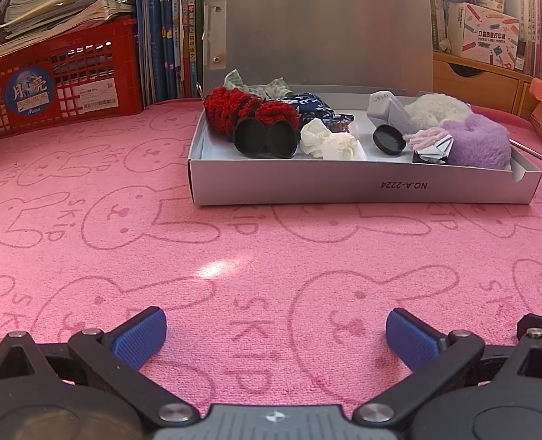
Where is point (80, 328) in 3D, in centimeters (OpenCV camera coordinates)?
(-9.9, 5.5, 14.9)

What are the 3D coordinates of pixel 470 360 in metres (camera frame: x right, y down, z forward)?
(0.054, 0.038, 0.075)

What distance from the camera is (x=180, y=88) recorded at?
44.7 centimetres

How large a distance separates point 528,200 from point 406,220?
14.0 cm

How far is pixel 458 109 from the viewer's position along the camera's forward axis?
0.32 m

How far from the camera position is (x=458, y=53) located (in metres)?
0.44

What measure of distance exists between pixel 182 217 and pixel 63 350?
149 mm

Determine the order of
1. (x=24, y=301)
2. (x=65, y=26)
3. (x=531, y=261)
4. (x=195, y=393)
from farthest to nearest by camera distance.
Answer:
(x=65, y=26) > (x=531, y=261) > (x=24, y=301) > (x=195, y=393)

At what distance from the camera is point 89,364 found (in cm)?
7.3

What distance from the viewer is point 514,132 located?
42.3 centimetres

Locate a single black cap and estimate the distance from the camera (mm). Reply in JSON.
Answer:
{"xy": [388, 139], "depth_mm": 307}

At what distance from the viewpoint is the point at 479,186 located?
0.758ft

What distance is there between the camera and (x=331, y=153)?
0.27m

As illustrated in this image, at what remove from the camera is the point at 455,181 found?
0.23 metres

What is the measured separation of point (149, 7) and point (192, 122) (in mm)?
187

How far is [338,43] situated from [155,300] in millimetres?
400

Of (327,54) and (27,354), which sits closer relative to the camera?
(27,354)

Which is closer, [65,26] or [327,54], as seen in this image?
[65,26]
